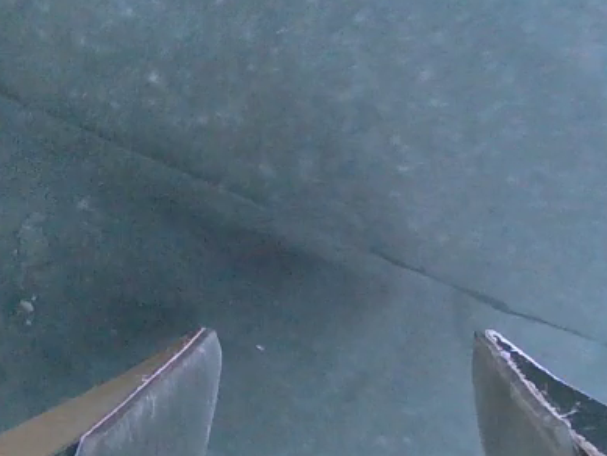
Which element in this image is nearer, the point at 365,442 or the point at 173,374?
the point at 173,374

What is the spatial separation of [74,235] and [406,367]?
4.15 inches

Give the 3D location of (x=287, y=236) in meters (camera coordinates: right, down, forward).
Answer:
(-0.004, 0.002, 0.164)

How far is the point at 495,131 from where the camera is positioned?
174 mm

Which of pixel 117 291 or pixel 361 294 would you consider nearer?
pixel 117 291

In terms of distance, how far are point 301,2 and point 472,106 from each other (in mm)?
56

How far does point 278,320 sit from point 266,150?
4.8 centimetres

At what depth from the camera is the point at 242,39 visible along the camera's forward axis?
0.476 feet

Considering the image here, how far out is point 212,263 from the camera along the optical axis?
0.160 m

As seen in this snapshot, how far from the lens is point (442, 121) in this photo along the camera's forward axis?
168 mm

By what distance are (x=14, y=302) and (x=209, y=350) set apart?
47 millimetres

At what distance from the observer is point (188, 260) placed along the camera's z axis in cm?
15.8

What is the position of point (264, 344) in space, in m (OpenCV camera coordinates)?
(-0.011, 0.033, 0.173)

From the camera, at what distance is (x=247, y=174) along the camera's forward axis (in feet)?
0.511

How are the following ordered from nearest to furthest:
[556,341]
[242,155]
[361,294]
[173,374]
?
1. [173,374]
2. [242,155]
3. [361,294]
4. [556,341]

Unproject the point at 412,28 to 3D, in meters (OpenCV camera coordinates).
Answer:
(0.028, -0.052, 0.157)

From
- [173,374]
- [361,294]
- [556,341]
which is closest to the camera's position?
[173,374]

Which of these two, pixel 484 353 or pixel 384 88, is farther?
pixel 384 88

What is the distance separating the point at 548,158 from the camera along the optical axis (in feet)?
0.601

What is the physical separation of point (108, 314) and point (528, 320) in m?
0.134

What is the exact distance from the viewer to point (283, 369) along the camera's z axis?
17.7 centimetres

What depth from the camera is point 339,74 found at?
15.5cm

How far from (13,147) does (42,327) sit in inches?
1.71
